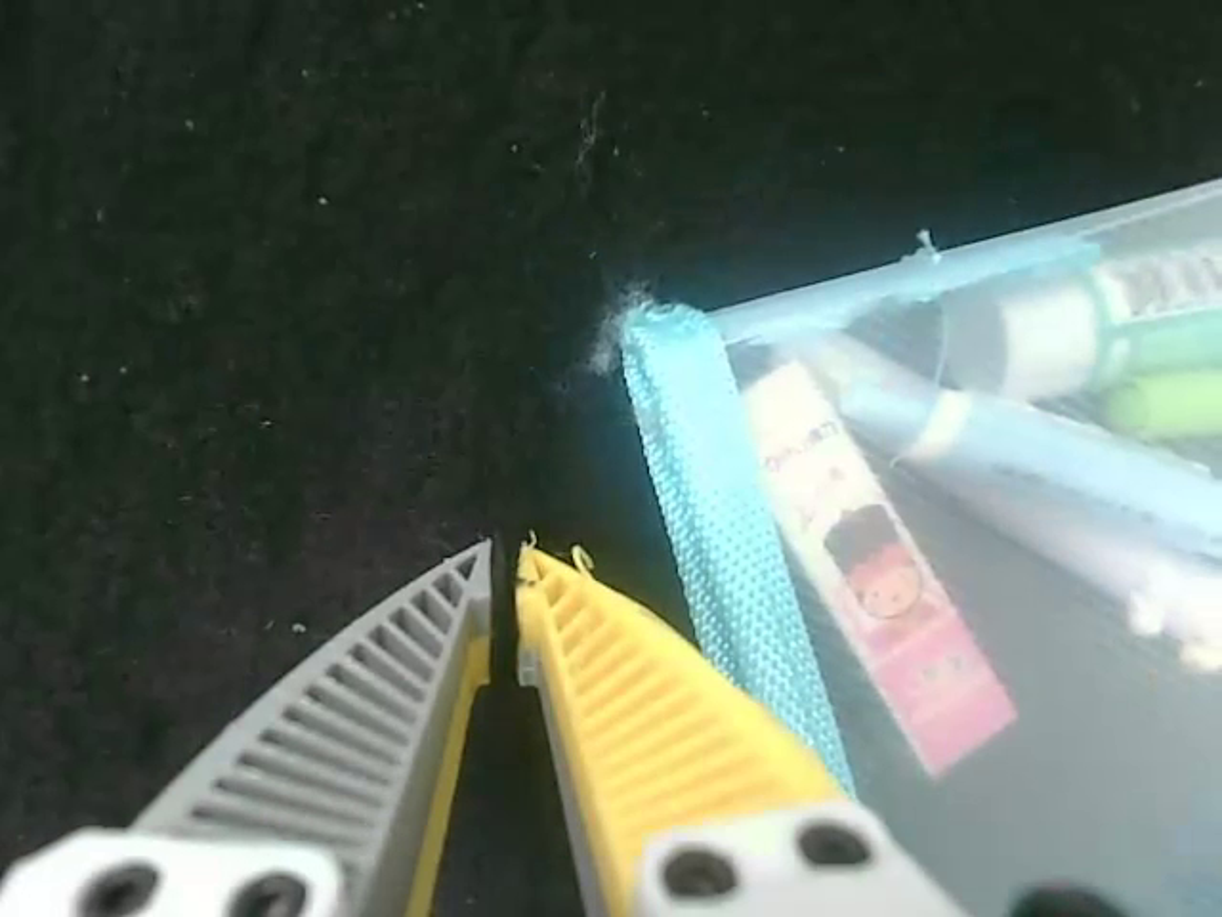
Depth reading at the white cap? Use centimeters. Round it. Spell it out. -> Fourteen centimetres
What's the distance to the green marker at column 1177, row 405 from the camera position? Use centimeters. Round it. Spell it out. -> Thirteen centimetres
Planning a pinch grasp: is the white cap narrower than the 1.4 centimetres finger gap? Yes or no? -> No
